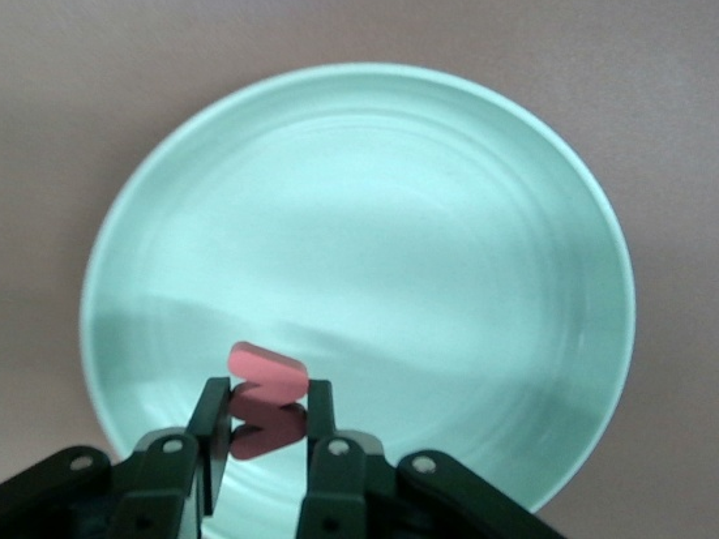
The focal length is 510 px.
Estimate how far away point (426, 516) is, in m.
0.101
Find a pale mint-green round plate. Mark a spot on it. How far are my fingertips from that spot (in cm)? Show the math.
Where the fingertips would meet: pixel (271, 411), depth ≈ 16.4 cm
Pale mint-green round plate: pixel (381, 225), depth ≈ 19.2 cm
Ahead = object depth - fingertip depth = 19.2 - 16.4 = 2.8 cm
Right of the fingertips ≈ 4.0 cm
Down from the fingertips ≈ -6.1 cm
Total distance = √(ahead² + right² + down²) = √(2.8² + 4.0² + (-6.1)²) = 7.8 cm
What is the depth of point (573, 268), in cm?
18.5
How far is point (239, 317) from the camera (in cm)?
19.9
